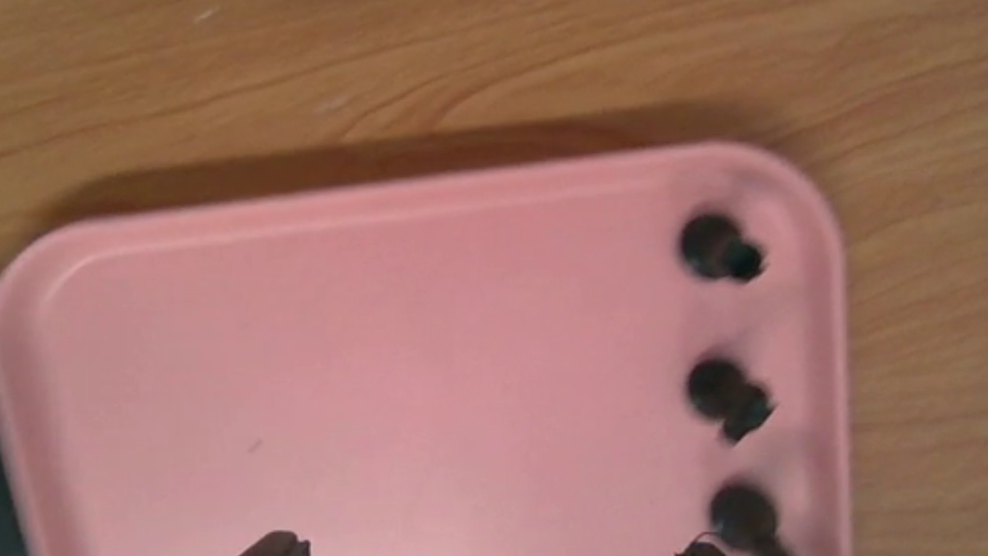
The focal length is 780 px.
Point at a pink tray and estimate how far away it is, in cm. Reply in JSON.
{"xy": [421, 377], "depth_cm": 21.4}
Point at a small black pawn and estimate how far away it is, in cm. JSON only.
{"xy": [714, 248], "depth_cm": 19.7}
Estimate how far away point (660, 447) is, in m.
0.22
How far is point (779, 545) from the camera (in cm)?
22.1
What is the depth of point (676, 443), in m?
0.22
